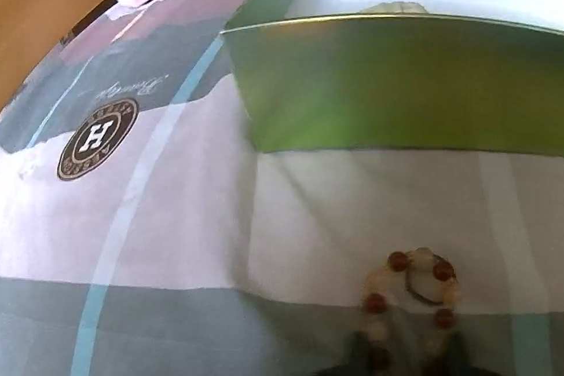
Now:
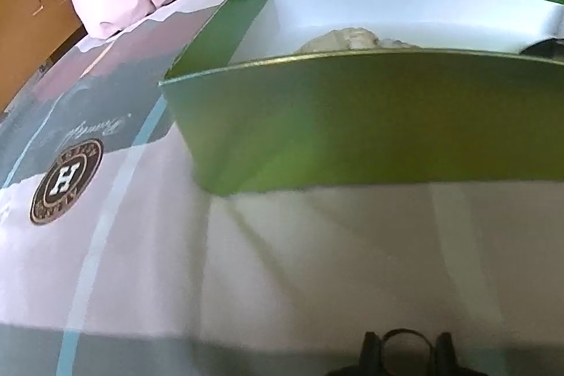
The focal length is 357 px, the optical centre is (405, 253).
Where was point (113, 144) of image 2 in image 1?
[150, 103]
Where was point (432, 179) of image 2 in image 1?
[479, 148]
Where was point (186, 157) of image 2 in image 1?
[234, 111]
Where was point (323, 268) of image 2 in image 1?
[373, 224]
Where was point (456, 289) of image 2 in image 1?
[501, 252]
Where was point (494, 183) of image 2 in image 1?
[537, 157]
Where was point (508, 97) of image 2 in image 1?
[558, 73]
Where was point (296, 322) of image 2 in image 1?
[345, 275]
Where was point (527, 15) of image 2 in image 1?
out of view
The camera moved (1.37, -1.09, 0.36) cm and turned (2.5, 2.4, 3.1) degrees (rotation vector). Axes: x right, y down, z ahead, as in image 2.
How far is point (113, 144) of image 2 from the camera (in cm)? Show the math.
Same point in image 1: (150, 103)
Lens distortion: too large to triangulate
Estimated depth: about 18.5 cm
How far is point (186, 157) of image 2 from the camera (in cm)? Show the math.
Same point in image 1: (234, 111)
Lens distortion: too large to triangulate
Estimated depth: about 17.1 cm
